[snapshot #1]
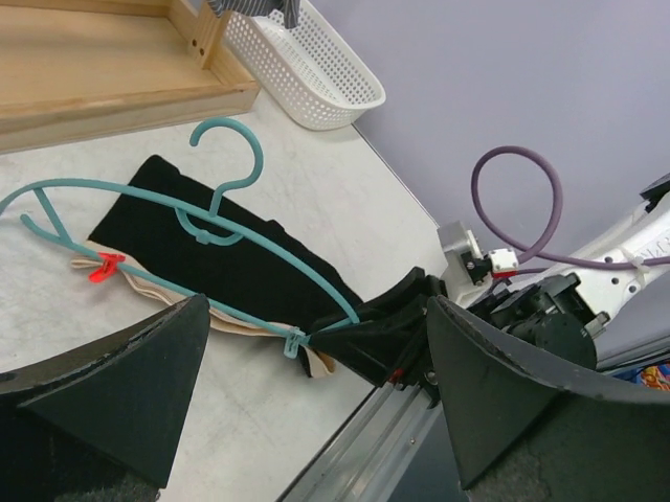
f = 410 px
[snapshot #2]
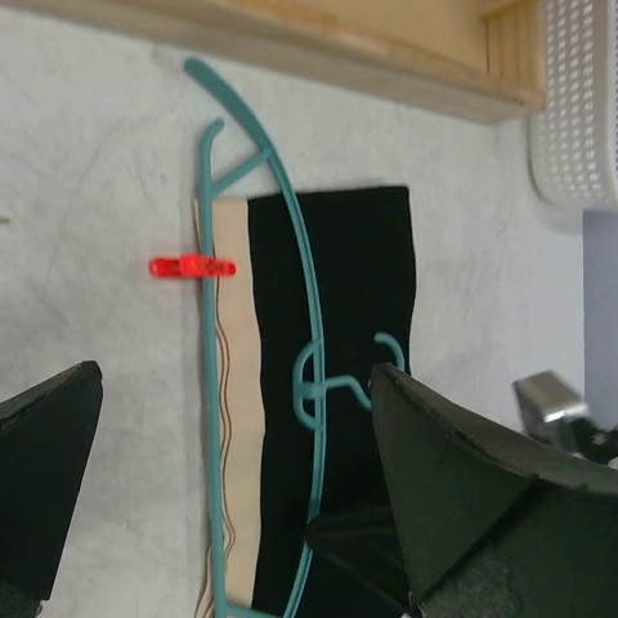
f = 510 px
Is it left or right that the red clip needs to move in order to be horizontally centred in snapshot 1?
Right
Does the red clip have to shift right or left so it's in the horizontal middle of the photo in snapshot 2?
Right
